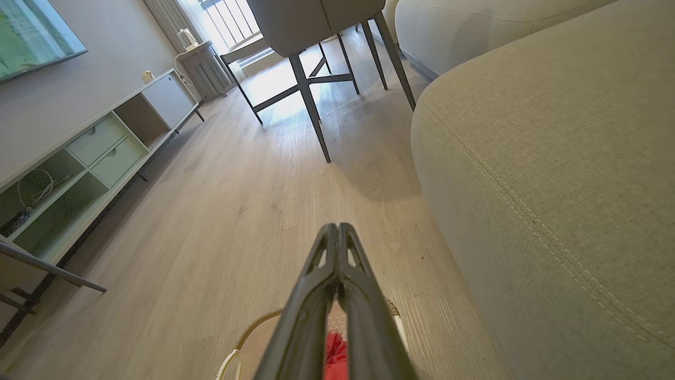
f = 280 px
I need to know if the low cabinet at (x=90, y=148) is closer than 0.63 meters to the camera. no
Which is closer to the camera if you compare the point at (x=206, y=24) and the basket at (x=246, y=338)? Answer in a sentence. The closer one is the basket at (x=246, y=338).
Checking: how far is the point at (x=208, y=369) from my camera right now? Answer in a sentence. The depth is 0.62 meters.
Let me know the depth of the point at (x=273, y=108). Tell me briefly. Around 2.01 meters.
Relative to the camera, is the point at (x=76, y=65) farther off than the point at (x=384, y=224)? yes
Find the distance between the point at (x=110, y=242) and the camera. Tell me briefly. Maybe 1.43 meters.
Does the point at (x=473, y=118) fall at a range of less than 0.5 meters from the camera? yes
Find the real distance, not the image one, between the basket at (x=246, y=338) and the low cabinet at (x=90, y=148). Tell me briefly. Straight line: 1.64 meters.
